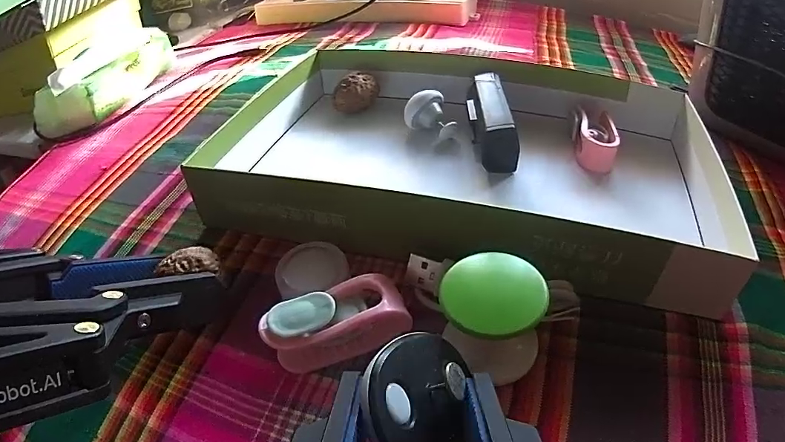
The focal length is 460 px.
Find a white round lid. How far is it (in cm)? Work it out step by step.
Location: (311, 267)
Opposite edges: (275, 275), (347, 260)
Apparent size = √((347 - 275)² + (275 - 260)²) = 74 px
Physical size ≈ 2.7 cm
Distance from the camera = focal length · physical size / apparent size = 460 · 2.7 / 74 = 16.8 cm
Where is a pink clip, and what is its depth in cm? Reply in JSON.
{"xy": [596, 137], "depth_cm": 22.4}
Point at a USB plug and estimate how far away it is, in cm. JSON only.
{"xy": [425, 269], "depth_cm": 16.1}
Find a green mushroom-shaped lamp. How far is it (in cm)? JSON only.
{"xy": [492, 297], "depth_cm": 13.4}
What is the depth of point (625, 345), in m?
0.153
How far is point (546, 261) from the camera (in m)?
0.161
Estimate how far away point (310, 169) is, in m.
0.234
